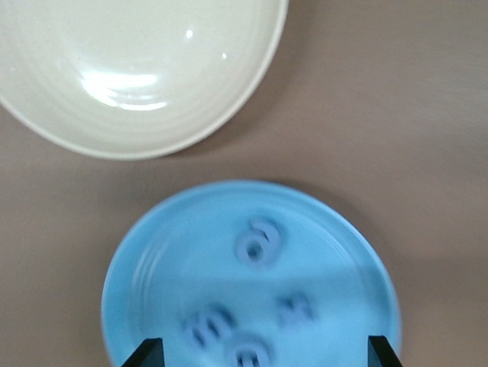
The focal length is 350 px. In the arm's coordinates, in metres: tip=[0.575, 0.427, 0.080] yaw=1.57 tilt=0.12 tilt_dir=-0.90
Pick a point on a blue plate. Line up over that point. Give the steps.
Blue plate: at (261, 289)
Spot straight below the gripper: (282, 281)
Gap right in the image ≈ -0.015 m
Gap up in the image ≈ -0.007 m
Image right, in the arm's axes = (cos(yaw), sin(yaw)) = (cos(1.57), sin(1.57)) = (0.001, 1.000)
Image up, in the arm's axes = (-sin(yaw), cos(yaw)) = (-1.000, 0.001)
Move = gap right · image right + gap up · image up = -0.015 · (0.001, 1.000) + (-0.007) · (-1.000, 0.001) = (0.007, -0.015) m
Goal = tip + move = (0.575, 0.427) + (0.007, -0.015) = (0.582, 0.412) m
Length of the move = √(0.007² + (-0.015)²) = 0.017 m
Lined up before the move (within 0.02 m)? 0.017 < 0.02, so yes
